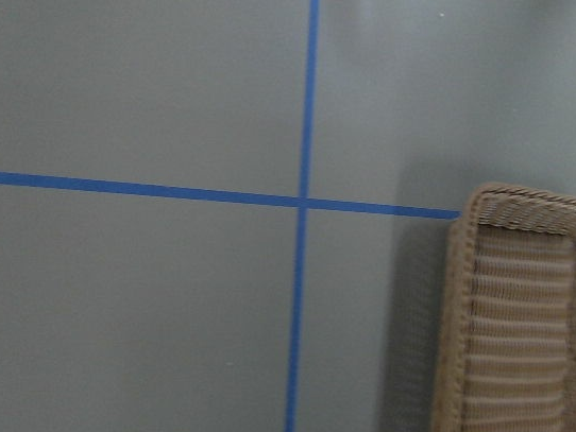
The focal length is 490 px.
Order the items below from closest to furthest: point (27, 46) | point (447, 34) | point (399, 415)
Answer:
point (27, 46) < point (399, 415) < point (447, 34)

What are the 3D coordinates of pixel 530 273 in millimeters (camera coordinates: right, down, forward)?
(283, 67, 572)

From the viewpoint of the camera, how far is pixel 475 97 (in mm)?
576

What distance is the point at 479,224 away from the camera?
55.3cm

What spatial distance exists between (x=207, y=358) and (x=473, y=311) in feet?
0.954

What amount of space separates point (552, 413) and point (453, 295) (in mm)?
228

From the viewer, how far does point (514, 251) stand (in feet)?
1.857

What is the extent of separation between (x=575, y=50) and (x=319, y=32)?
36.1cm

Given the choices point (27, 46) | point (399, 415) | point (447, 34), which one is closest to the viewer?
point (27, 46)

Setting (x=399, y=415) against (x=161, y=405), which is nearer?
(x=161, y=405)

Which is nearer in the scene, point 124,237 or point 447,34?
point 124,237

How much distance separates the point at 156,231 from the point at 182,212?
29 millimetres

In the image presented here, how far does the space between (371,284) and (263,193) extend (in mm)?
148

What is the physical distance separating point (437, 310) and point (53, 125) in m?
0.419

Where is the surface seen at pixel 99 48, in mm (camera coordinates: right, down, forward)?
(-168, -149, 442)

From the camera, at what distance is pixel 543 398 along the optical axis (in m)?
0.561

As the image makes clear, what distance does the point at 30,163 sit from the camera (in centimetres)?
41.6

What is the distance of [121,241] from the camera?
43.5 cm

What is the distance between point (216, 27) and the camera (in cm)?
47.9

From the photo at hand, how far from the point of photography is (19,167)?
41.3cm

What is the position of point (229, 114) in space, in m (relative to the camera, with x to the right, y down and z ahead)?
(-0.057, -0.098, 0.477)

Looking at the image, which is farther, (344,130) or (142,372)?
(344,130)

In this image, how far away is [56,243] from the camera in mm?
418
